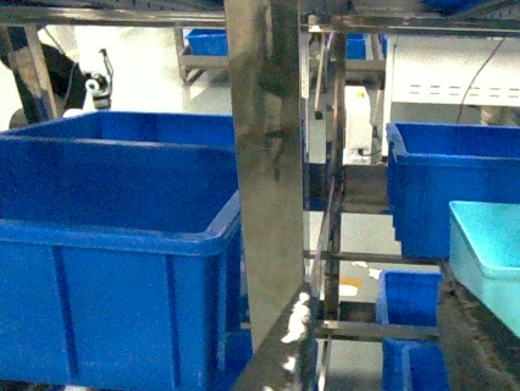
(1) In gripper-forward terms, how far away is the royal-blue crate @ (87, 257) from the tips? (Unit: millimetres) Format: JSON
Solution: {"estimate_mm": 258}
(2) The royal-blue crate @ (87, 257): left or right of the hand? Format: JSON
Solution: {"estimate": "left"}
